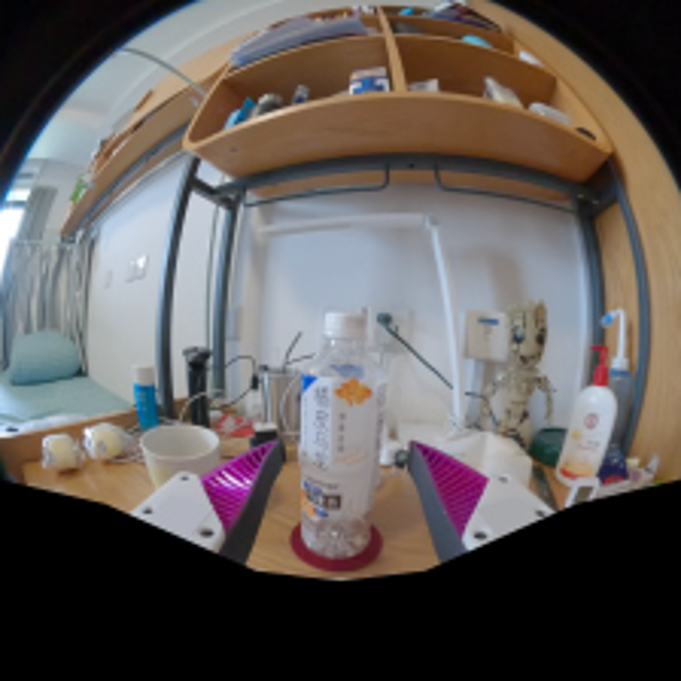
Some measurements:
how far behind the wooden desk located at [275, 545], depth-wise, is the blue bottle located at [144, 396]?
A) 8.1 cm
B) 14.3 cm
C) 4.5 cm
B)
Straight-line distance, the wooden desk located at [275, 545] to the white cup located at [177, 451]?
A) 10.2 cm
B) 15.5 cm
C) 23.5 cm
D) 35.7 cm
B)
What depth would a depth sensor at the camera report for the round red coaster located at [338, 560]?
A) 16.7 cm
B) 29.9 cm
A)
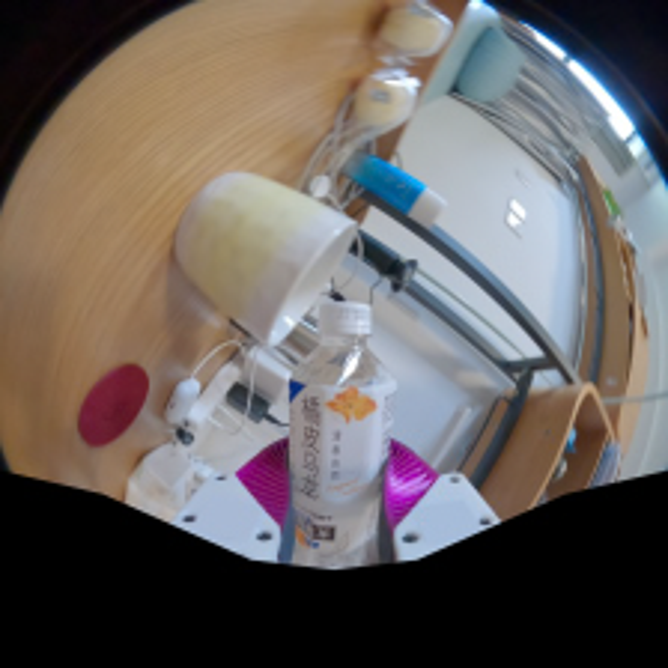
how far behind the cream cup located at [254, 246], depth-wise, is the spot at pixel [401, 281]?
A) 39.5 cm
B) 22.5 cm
B)
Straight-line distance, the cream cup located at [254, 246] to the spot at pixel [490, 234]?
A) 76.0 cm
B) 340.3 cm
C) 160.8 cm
A)
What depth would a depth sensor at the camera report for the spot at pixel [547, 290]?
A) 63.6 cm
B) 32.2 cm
A)
